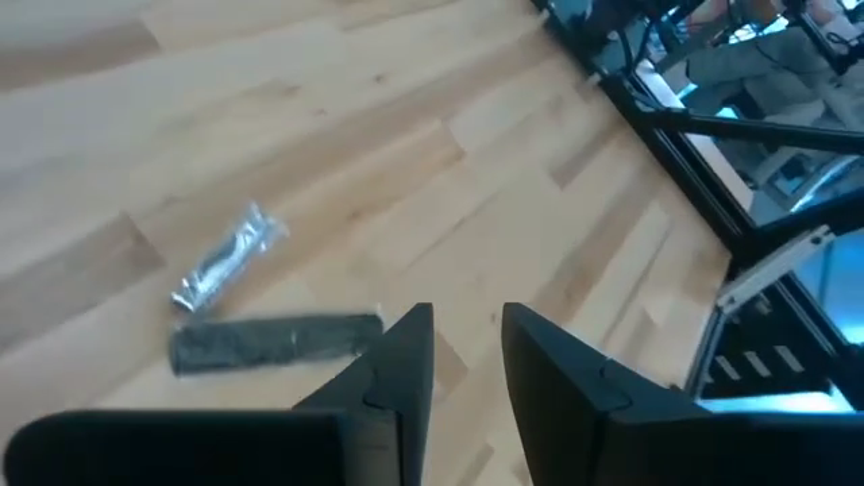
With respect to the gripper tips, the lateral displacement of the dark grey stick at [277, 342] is 11 cm to the left.
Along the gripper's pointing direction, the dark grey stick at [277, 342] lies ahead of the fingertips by 13 cm.
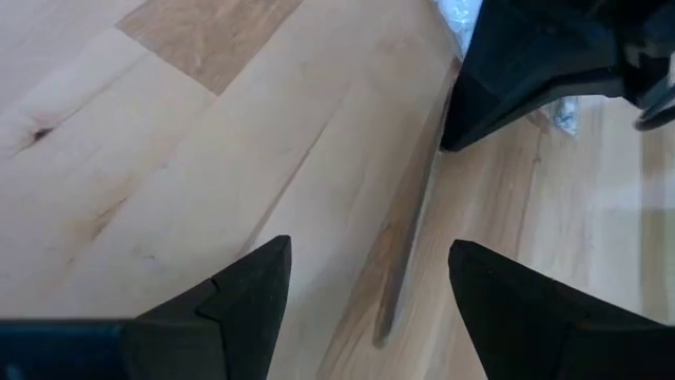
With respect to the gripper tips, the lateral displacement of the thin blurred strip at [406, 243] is 2 cm to the right.
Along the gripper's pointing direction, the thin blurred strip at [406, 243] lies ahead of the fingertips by 4 cm.
